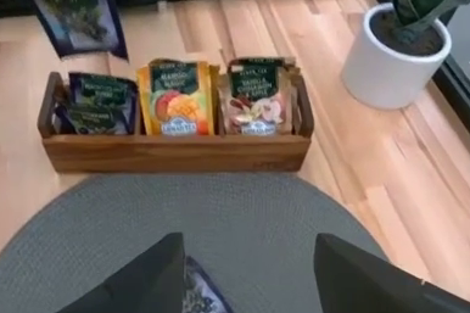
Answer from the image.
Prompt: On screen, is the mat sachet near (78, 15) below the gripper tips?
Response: No.

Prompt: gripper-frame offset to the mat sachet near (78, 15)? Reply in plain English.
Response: Go 10.8 cm left, 6.9 cm up and 20.2 cm forward.

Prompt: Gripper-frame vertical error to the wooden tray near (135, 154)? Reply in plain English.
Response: It's 4.9 cm down in the gripper's frame.

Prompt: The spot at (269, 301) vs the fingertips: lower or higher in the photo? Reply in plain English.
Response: In the photo, the spot at (269, 301) appears lower than the fingertips.

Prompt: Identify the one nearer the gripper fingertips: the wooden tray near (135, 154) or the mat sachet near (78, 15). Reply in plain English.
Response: Pretty sure it's the mat sachet.

